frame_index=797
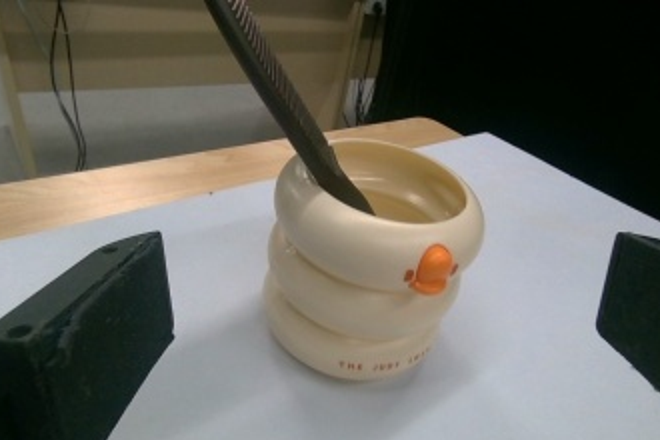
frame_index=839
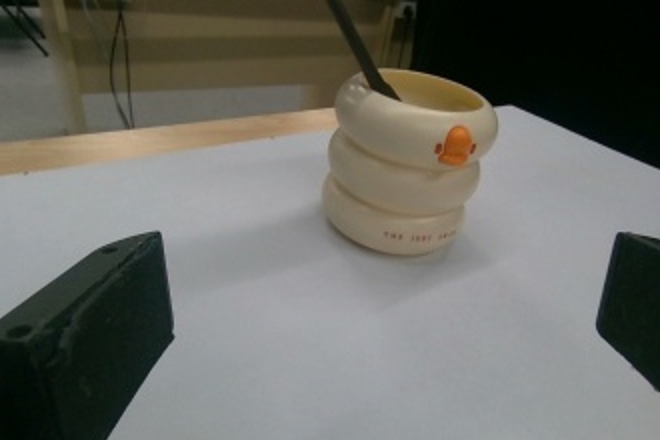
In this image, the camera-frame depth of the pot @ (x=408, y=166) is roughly 0.254 m.
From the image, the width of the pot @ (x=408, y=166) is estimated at 0.099 m.
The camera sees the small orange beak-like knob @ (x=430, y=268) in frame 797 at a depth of 0.177 m.
